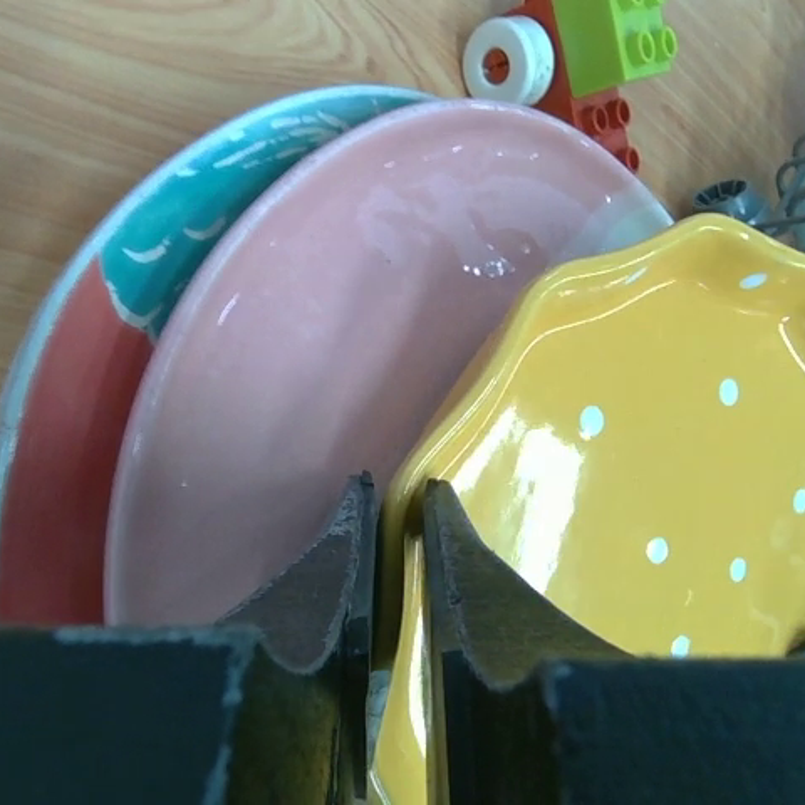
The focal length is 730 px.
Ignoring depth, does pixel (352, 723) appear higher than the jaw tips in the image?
No
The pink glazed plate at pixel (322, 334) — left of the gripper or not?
Yes
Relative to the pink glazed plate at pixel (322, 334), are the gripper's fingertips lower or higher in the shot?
Lower
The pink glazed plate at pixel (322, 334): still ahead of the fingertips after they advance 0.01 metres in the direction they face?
Yes
